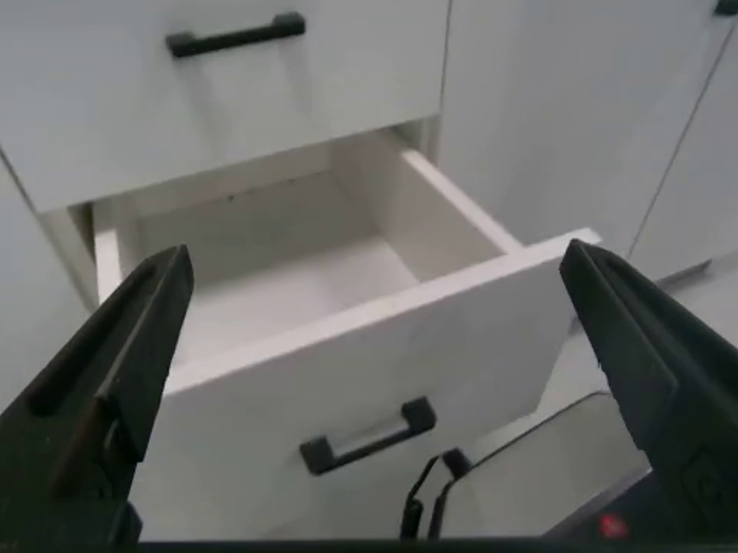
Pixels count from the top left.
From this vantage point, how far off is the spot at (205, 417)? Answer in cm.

~28.9 cm

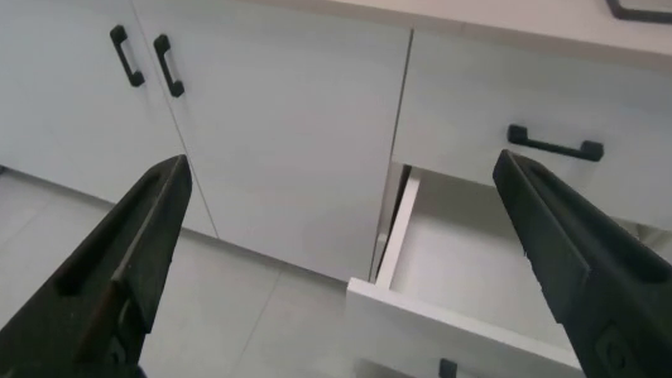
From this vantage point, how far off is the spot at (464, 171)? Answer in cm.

~57.2 cm

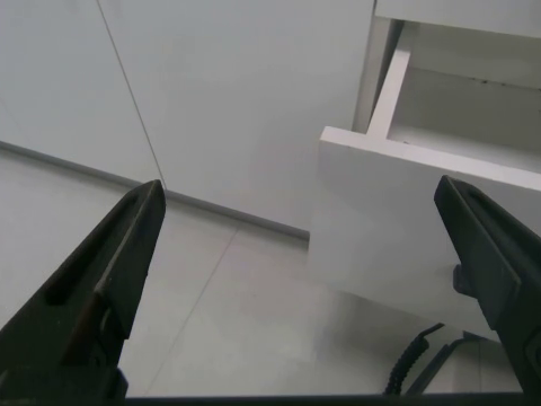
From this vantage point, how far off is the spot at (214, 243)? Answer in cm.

~81.5 cm

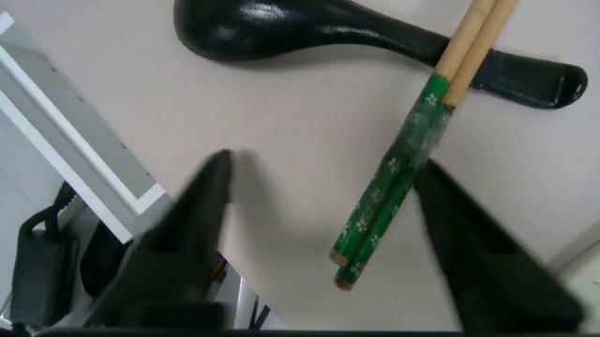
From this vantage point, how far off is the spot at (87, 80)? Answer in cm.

~14.1 cm

